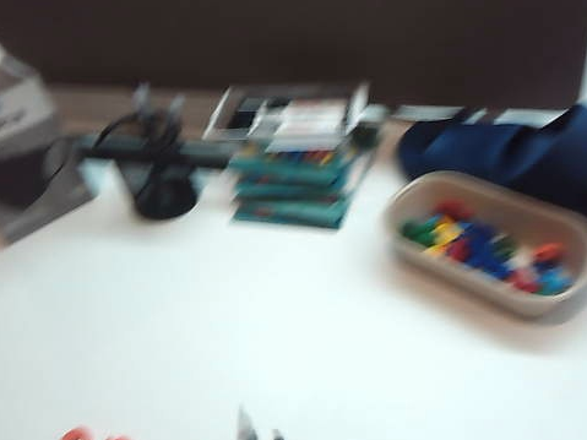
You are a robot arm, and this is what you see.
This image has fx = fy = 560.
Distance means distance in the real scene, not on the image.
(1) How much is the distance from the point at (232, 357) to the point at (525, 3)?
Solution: 18.2 inches
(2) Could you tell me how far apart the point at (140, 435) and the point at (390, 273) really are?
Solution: 10.5 inches
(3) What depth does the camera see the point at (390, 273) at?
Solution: 21.5 inches
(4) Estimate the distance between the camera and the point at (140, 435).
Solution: 18.1 inches
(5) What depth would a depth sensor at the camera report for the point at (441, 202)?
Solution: 22.7 inches
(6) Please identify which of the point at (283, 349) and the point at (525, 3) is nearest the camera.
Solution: the point at (283, 349)
